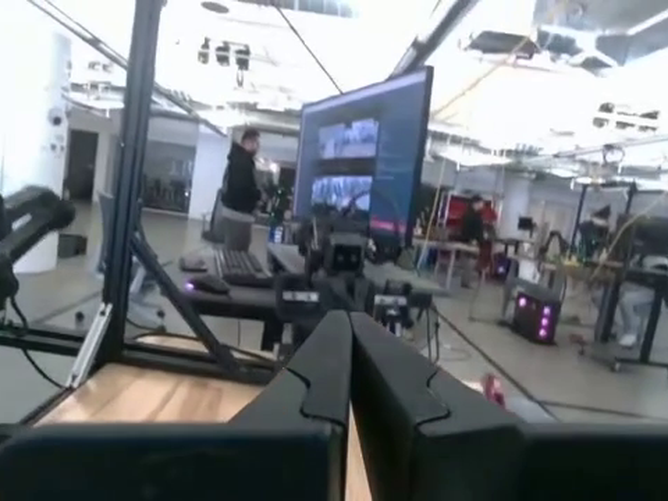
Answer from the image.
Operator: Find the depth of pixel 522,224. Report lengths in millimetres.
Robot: ~5067 millimeters
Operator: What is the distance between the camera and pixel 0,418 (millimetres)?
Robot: ~578 millimeters
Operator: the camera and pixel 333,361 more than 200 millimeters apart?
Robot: No
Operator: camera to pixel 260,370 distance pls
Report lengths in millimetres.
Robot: ~821 millimeters
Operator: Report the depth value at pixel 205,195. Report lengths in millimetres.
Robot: ~4568 millimeters
